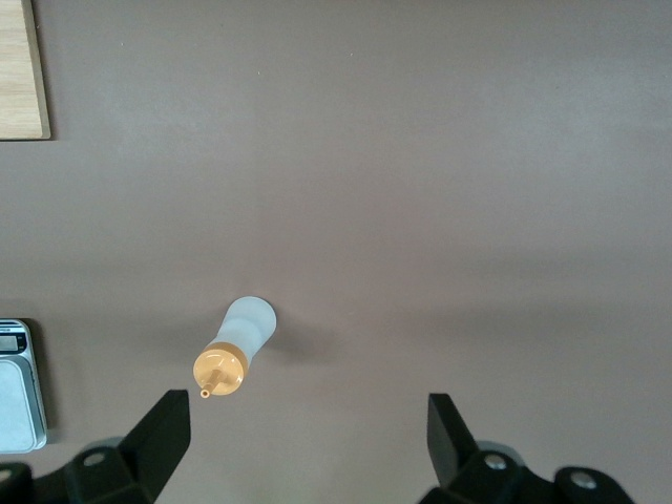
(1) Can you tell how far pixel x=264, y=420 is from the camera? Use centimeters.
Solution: roughly 61.0 cm
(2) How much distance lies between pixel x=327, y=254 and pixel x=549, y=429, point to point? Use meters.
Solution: roughly 0.427 m
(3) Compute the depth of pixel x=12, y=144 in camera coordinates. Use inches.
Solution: roughly 21.1 in
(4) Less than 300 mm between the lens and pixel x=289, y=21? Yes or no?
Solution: no
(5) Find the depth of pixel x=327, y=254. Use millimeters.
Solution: roughly 557 mm
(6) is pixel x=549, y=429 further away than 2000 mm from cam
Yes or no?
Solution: no
